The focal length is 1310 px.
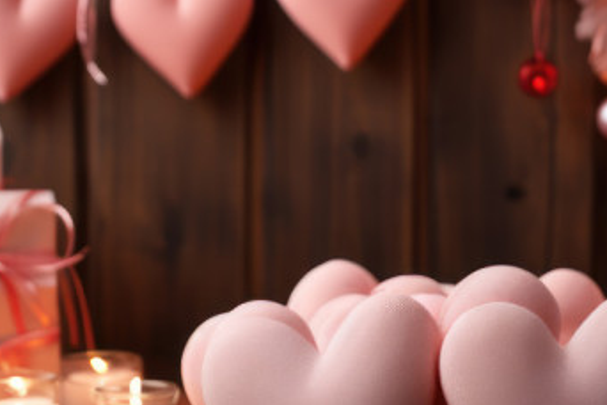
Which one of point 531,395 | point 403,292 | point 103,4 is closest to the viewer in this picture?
point 531,395

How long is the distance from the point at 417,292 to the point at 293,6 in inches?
15.1

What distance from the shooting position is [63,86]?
150 cm

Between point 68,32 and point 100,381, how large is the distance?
41 cm

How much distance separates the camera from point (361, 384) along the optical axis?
1.04 m

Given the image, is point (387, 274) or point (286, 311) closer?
point (286, 311)

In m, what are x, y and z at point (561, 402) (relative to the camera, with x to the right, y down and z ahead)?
(0.20, 0.15, 1.04)

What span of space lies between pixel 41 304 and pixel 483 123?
0.54 m

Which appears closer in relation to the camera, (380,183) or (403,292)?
(403,292)

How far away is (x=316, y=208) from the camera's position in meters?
1.52

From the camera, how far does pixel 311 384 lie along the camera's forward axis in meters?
1.05

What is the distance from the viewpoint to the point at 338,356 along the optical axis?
105 centimetres

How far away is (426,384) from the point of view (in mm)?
1056

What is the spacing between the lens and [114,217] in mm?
1511

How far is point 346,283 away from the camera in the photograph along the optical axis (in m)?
1.29

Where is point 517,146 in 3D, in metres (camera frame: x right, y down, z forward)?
(0.24, -0.06, 1.51)

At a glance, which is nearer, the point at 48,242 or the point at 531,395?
the point at 531,395

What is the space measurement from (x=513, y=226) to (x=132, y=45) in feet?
1.58

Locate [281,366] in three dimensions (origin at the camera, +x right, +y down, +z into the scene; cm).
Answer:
(-2, 13, 106)

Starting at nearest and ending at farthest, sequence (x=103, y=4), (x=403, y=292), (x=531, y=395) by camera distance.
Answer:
1. (x=531, y=395)
2. (x=403, y=292)
3. (x=103, y=4)

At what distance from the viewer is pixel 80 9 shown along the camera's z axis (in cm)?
146

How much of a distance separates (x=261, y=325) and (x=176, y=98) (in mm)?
499

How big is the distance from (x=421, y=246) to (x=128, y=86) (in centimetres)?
38
